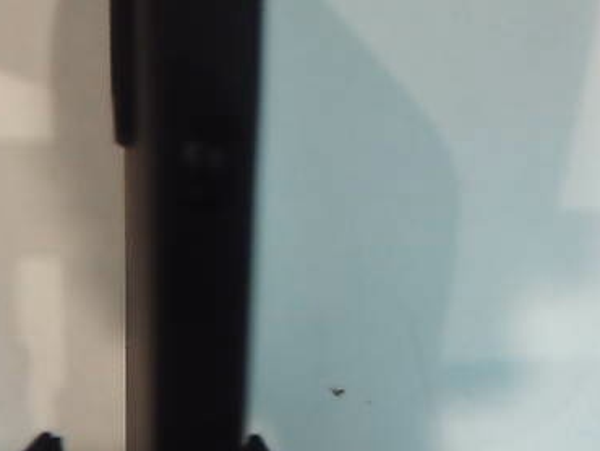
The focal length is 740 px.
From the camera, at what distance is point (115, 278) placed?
6.46 inches

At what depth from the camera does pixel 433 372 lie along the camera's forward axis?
17.3 cm

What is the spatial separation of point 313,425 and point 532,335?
0.177ft

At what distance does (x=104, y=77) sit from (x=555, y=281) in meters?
0.103

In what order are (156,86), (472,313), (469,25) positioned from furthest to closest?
(472,313) → (469,25) → (156,86)

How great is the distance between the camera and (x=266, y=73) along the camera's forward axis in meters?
0.145

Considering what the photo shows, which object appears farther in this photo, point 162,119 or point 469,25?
point 469,25

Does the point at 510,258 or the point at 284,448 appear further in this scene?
the point at 284,448

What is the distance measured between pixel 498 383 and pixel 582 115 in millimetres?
63

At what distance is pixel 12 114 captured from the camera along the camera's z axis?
14.8cm

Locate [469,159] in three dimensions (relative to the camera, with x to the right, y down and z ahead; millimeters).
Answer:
(34, -13, 152)

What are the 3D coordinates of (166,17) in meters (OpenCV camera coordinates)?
(-0.014, -0.022, 0.077)

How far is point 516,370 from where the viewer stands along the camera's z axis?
0.172m

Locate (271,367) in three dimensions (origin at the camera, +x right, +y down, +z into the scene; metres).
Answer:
(-0.007, 0.033, 0.173)

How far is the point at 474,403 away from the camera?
0.578 feet

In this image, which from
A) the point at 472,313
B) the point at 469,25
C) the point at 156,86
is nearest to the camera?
the point at 156,86

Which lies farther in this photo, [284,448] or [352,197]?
[284,448]

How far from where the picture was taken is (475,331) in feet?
0.552

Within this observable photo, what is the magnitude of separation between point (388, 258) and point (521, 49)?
0.050 m

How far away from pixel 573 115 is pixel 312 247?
5.8 centimetres

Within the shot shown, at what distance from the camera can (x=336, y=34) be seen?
0.142 metres

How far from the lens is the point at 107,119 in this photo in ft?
0.487

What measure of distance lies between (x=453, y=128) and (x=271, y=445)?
8.8 cm
